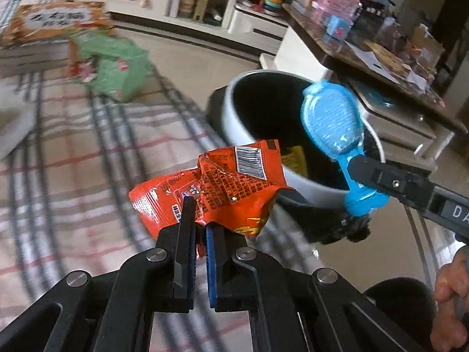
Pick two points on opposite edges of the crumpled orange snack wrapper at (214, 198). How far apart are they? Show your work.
Real span ≈ 7.1 cm
Opposite edges: (141, 221), (285, 177)
Span in pixels = √((285 - 141)² + (221 - 177)²) = 151 px
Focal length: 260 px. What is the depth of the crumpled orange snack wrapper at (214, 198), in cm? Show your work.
Depth = focal length · real span / span in pixels = 260 · 7.1 / 151 = 12.2 cm
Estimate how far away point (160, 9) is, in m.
1.488
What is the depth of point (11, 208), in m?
0.139
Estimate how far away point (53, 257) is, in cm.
12.5
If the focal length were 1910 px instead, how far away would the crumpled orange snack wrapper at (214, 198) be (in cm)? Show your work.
Depth = focal length · real span / span in pixels = 1910 · 7.1 / 151 = 89.8 cm
